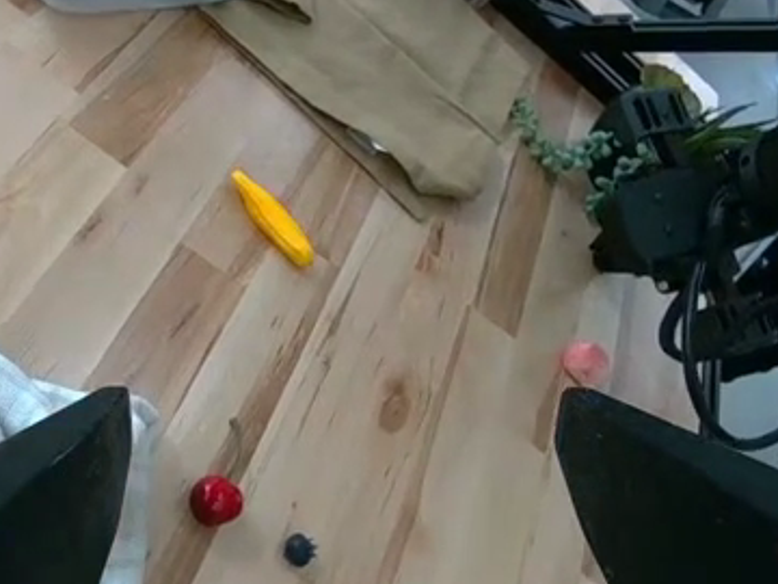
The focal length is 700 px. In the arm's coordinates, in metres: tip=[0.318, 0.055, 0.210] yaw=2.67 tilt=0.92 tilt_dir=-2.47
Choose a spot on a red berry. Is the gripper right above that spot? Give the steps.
Red berry: at (217, 502)
Going straight down, the gripper lands at: (61, 566)
Error right in the image ≈ 0.060 m
Error up in the image ≈ 0.027 m
Image right, in the arm's axes = (cos(yaw), sin(yaw)) = (cos(2.67), sin(2.67)) = (-0.891, 0.454)
Image up, in the arm's axes = (-sin(yaw), cos(yaw)) = (-0.454, -0.891)
Move = error right * image right + error up * image up = 0.060 * (-0.891, 0.454) + 0.027 * (-0.454, -0.891) = (-0.066, 0.003) m
Target = tip + move = (0.318, 0.055) + (-0.066, 0.003) = (0.252, 0.058) m
Distance to move = sqrt((-0.066)^2 + 0.003^2) = 0.066 m
Lined up (within 0.02 m)? 0.066 >= 0.02, so no
